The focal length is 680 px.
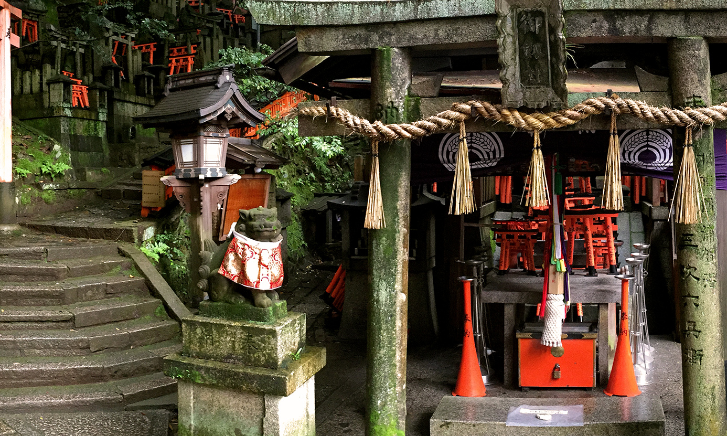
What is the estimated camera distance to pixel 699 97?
5.43 metres

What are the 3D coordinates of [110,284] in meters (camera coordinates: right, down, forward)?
(-3.81, 0.99, 10.11)

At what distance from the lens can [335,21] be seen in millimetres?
5642

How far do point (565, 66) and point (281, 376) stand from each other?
10.7 ft

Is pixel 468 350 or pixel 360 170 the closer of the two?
pixel 468 350

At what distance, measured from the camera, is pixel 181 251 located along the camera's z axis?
12.0 metres

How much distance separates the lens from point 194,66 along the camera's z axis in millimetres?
19198

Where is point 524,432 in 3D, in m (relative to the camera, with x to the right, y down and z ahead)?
(1.56, 2.09, 6.77)

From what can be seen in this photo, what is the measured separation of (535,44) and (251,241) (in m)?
2.80

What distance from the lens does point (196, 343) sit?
5.91m

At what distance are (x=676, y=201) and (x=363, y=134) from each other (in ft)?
8.32

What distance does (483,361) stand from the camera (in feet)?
28.9

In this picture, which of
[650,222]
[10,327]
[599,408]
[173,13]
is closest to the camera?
[599,408]

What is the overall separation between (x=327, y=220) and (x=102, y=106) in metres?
6.76

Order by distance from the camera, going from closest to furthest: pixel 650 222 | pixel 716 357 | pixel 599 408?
pixel 716 357, pixel 599 408, pixel 650 222

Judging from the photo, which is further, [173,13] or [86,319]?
[173,13]

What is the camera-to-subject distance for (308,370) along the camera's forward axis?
230 inches

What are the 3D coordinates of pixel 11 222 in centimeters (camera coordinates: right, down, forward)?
(-678, 8, 1283)

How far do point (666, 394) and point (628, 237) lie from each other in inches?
169

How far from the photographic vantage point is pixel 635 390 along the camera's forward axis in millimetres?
7716

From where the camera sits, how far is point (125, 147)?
716 inches

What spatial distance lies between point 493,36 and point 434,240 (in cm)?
602

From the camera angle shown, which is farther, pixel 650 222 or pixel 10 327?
pixel 650 222
